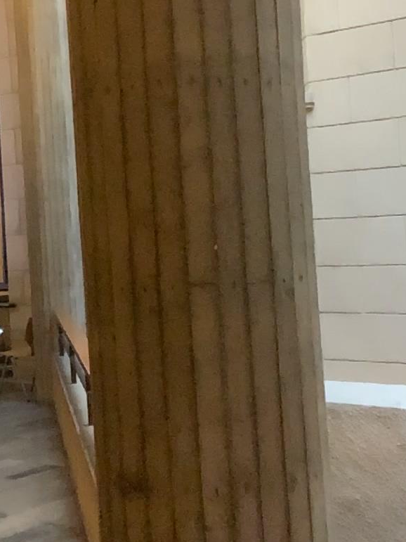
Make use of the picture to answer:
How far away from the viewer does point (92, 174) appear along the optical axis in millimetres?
2430

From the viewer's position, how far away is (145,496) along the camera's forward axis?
8.01ft

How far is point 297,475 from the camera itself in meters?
2.47

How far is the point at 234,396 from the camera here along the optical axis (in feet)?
7.83

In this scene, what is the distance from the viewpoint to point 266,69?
94.0 inches

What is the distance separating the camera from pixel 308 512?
8.32 feet

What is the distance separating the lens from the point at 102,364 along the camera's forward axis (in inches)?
98.7

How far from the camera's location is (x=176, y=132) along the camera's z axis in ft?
7.71

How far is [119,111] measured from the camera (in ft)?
7.87
